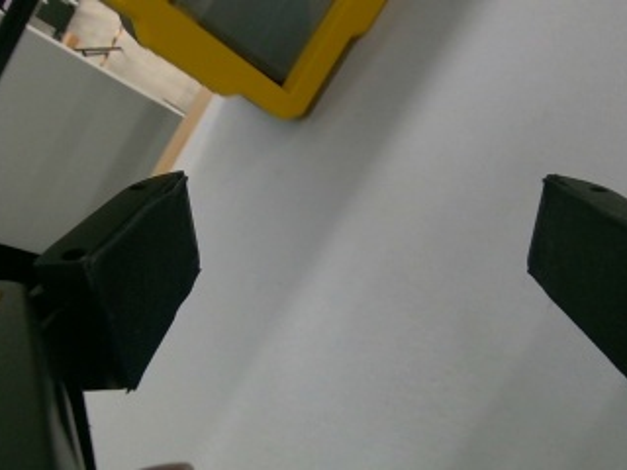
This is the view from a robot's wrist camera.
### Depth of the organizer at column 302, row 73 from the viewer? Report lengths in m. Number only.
0.269

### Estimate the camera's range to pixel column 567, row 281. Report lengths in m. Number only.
0.088

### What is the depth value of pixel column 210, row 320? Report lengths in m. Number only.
0.290

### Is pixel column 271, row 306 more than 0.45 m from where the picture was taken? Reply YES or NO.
NO.

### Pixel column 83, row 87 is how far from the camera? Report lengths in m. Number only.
1.193

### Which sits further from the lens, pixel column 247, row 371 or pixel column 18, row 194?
pixel column 18, row 194

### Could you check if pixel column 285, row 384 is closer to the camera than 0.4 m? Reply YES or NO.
YES.

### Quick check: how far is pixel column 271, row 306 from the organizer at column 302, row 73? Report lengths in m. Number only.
0.146

